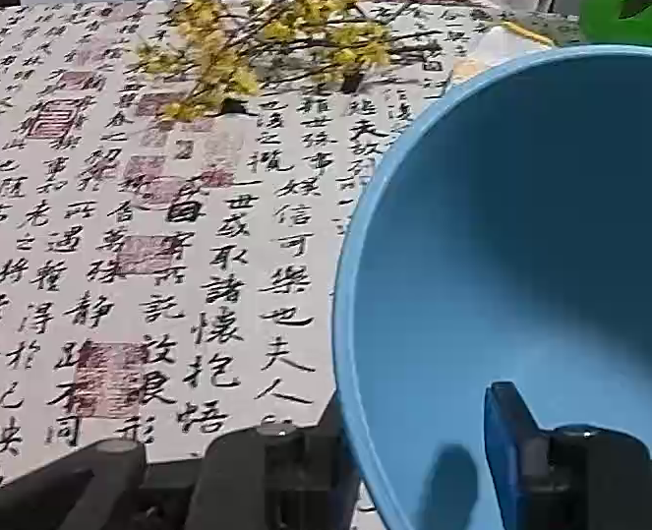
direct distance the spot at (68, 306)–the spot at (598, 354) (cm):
31
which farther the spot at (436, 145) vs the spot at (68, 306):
spot at (68, 306)
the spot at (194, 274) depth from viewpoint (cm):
43
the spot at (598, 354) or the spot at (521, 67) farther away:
spot at (598, 354)
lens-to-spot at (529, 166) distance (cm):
17
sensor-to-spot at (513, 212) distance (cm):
18
